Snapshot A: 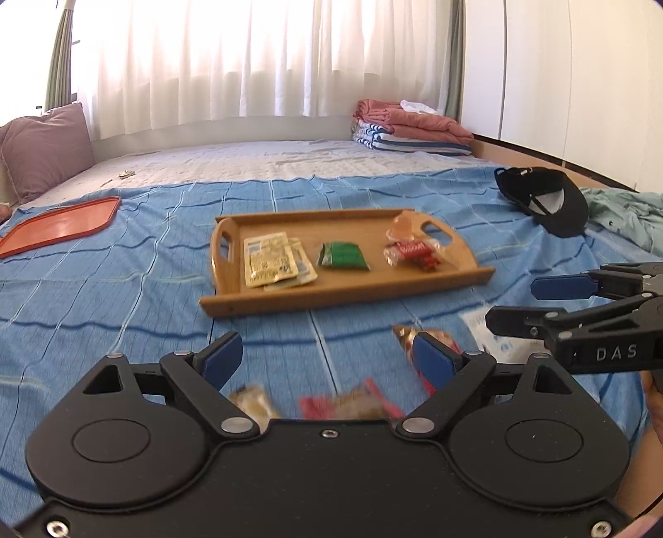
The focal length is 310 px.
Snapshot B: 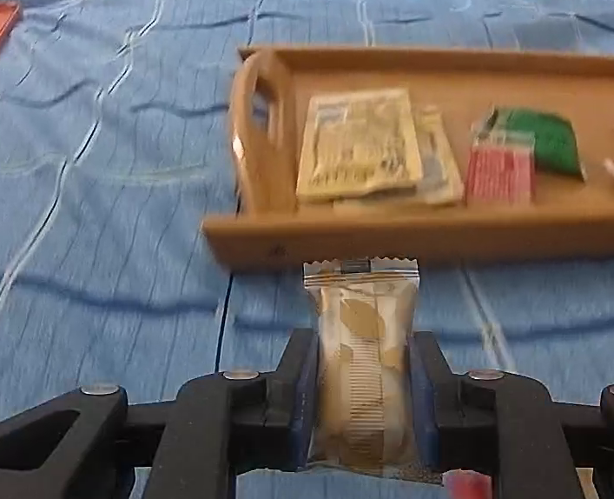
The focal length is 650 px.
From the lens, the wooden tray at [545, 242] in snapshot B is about 28 cm away.
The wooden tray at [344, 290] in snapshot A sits 33 cm from the camera.
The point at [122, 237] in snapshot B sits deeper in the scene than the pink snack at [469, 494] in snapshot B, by 13 cm.
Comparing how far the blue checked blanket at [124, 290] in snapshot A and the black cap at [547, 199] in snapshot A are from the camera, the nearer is the blue checked blanket.
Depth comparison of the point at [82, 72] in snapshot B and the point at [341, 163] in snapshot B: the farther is the point at [82, 72] in snapshot B.
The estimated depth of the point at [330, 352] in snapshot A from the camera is 27 cm.
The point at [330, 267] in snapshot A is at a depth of 40 cm.
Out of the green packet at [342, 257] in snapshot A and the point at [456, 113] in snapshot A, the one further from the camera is the point at [456, 113] in snapshot A.
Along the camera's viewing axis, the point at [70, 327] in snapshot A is 25 cm out.
